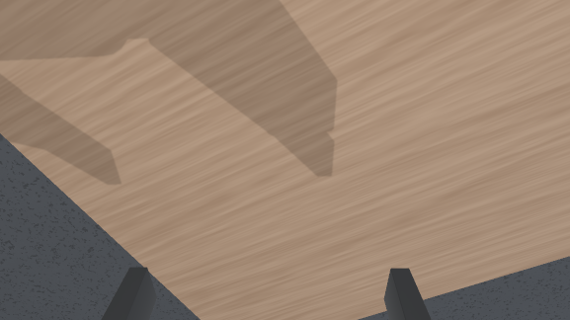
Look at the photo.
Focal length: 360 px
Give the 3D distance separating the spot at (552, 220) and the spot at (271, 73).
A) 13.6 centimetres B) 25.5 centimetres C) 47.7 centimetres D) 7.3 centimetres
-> A) 13.6 centimetres
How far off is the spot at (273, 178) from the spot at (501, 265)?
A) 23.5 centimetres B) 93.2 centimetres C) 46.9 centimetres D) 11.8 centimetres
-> D) 11.8 centimetres
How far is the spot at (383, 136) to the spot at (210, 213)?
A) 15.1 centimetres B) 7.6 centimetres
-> B) 7.6 centimetres
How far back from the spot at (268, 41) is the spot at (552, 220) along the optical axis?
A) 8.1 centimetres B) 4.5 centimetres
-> B) 4.5 centimetres
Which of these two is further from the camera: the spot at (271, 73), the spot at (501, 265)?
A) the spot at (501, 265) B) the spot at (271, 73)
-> A) the spot at (501, 265)
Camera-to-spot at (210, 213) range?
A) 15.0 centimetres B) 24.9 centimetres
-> A) 15.0 centimetres
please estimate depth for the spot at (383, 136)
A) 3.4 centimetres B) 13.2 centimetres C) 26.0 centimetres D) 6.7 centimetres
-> B) 13.2 centimetres
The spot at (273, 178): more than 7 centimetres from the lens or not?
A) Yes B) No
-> A) Yes
